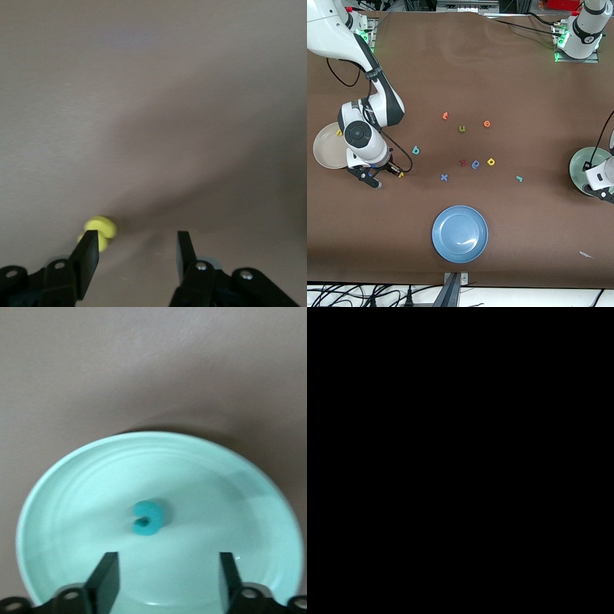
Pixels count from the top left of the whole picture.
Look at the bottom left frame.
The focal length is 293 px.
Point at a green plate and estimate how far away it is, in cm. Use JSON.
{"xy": [244, 498], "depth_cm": 19.7}
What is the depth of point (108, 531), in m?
0.215
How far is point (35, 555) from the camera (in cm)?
20.8
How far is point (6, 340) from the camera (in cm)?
18.1
